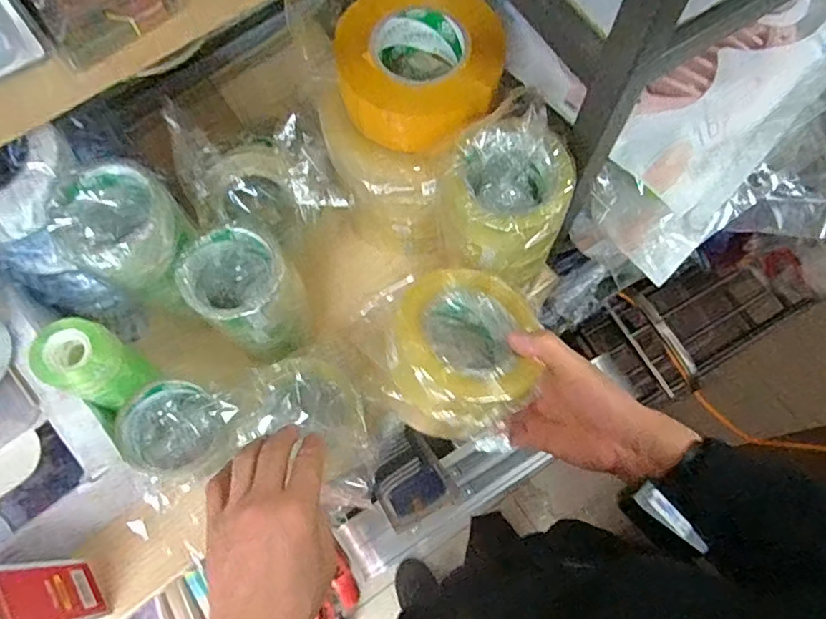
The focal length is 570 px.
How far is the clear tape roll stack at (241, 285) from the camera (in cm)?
53.7
